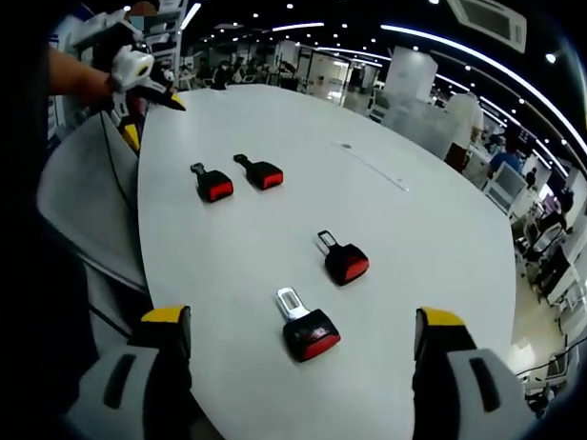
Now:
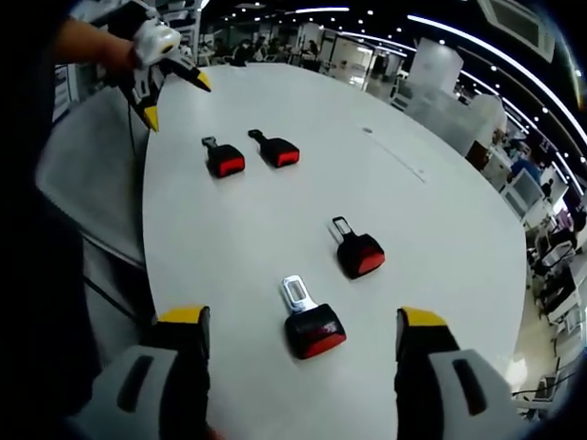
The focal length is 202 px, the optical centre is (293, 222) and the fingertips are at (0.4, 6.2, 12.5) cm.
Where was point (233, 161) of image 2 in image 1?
[222, 186]
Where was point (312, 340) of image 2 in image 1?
[309, 342]
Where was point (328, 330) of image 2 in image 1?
[323, 332]
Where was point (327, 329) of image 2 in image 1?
[322, 331]
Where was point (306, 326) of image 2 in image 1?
[303, 331]
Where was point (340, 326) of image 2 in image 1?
[334, 328]
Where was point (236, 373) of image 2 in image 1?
[236, 379]
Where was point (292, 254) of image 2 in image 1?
[282, 267]
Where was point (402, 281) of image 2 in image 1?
[389, 284]
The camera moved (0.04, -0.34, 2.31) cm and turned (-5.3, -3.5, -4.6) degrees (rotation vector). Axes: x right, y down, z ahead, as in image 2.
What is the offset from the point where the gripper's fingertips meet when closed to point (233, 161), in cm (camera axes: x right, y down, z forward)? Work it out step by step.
In image 1: (222, 186)
Lens distortion: small
Corrected for the turn = (222, 186) rotated by (5.3, 3.5, 4.6) degrees = (238, 162)
Disparity in x = 238 − 233 = 5 px, too small to triangulate
Estimated depth ≈ 30.5 cm
Right of the camera ≈ -9.6 cm
Down from the camera ≈ -9.8 cm
Offset = (right, down, depth) − fingertips = (-9.6, -9.8, 30.5) − (0.4, 6.2, 12.5) = (-10.0, -16.0, 18.0) cm
Between the fingers? no
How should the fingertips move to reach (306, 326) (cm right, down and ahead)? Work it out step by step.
In image 1: (303, 331)
Lens distortion: too large to triangulate
Estimated depth ≈ 16.8 cm
Right of the camera ≈ 1.2 cm
Down from the camera ≈ 9.5 cm
Offset = (right, down, depth) − fingertips = (1.2, 9.5, 16.8) − (0.4, 6.2, 12.5) = (0.8, 3.3, 4.3) cm
Between the fingers? no
